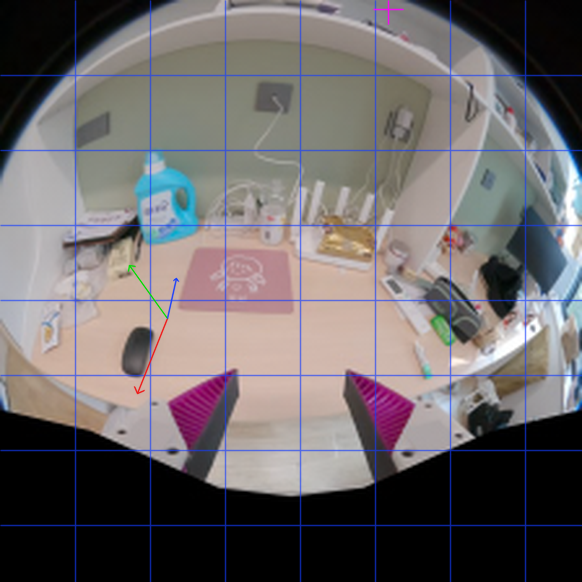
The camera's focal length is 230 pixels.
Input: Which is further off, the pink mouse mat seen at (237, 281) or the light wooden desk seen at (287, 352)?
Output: The pink mouse mat, it's more distant.
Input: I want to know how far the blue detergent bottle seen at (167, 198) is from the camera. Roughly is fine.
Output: Around 499 millimetres.
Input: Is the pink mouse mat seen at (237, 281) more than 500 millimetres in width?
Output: nope
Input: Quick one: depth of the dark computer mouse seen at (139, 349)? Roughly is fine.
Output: The dark computer mouse seen at (139, 349) sits about 355 millimetres away.
